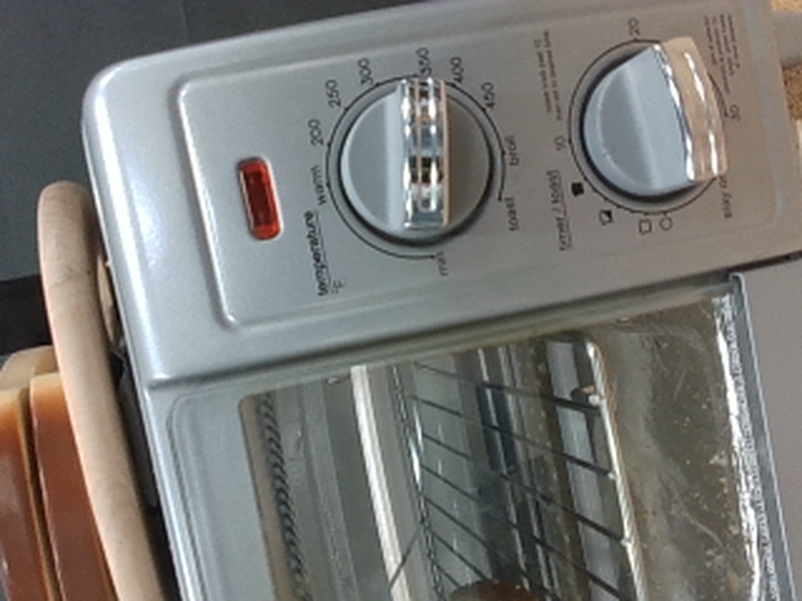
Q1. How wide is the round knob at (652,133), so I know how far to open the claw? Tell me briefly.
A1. The true width of the round knob at (652,133) is 3.0 centimeters.

